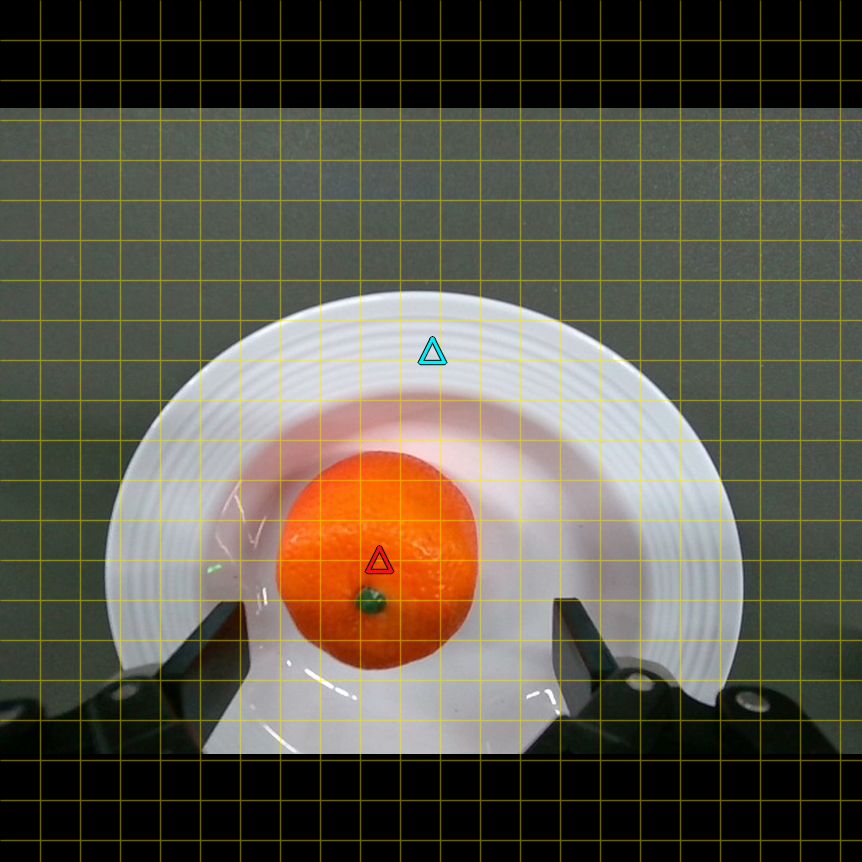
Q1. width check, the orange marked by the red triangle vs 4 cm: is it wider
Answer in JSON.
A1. {"estimate": true}

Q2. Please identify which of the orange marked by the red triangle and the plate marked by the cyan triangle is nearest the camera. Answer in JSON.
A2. {"estimate": "orange"}

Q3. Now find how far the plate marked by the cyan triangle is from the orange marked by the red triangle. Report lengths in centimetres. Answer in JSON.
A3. {"estimate_cm": 6.7}

